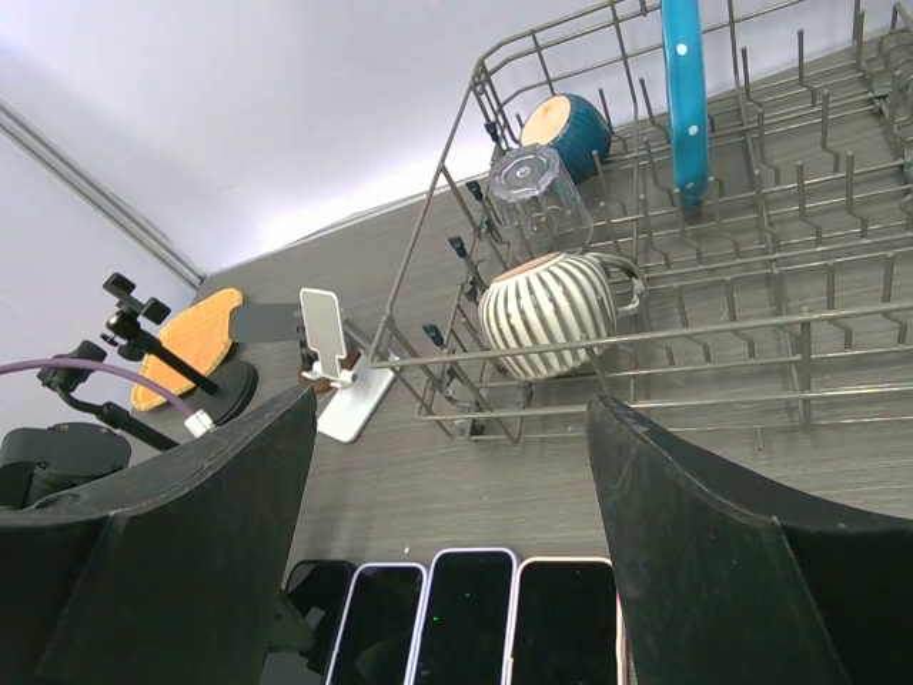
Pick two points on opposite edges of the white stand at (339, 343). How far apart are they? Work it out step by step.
Real size ≈ 14.7 cm
Endpoints: (325, 291), (363, 427)
Apparent size = √((363 − 325)² + (427 − 291)²) = 141 px
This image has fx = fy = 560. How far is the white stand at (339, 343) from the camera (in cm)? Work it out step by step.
Depth = focal length × real size ÷ apparent size = 560 × 14.7 ÷ 141 = 58.4 cm
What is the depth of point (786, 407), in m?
0.39
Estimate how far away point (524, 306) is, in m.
0.39
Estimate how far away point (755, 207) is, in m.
0.51
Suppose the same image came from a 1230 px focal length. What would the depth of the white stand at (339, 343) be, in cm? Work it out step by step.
Depth = focal length × real size ÷ apparent size = 1230 × 14.7 ÷ 141 = 128.2 cm
